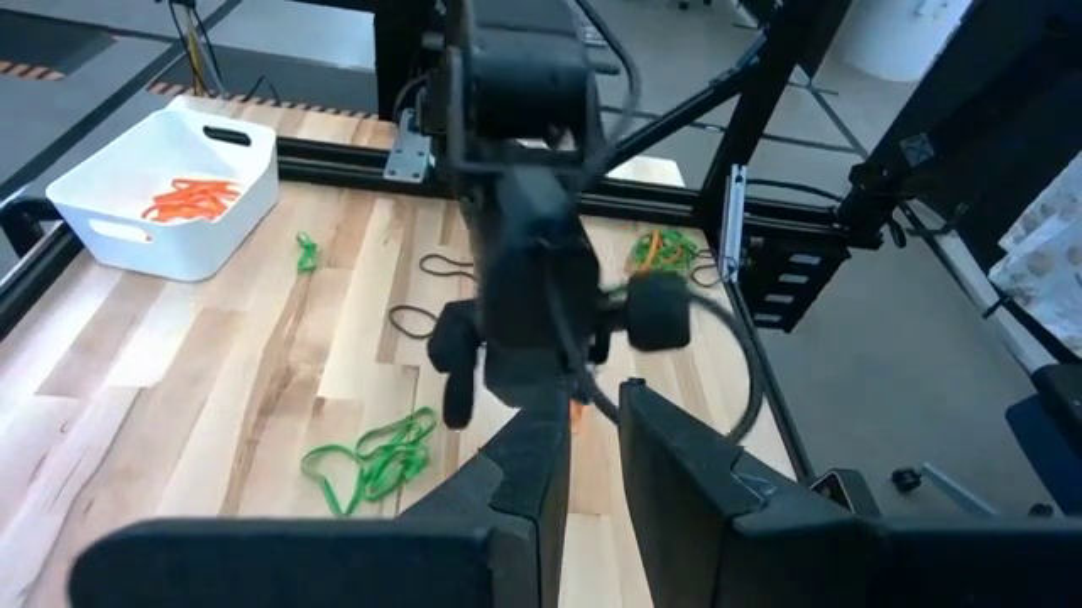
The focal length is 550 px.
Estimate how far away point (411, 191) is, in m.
0.72
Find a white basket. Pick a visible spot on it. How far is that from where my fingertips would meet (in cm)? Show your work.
Where the fingertips would meet: at (596, 405), depth ≈ 11.0 cm
White basket: at (163, 151), depth ≈ 63.0 cm
Ahead = object depth - fingertip depth = 63.0 - 11.0 = 52.0 cm
Right of the fingertips ≈ -45.4 cm
Down from the fingertips ≈ -20.4 cm
Total distance = √(ahead² + right² + down²) = √(52.0² + (-45.4)² + (-20.4)²) = 72.0 cm
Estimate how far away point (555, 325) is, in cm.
26.3
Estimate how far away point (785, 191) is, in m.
0.90
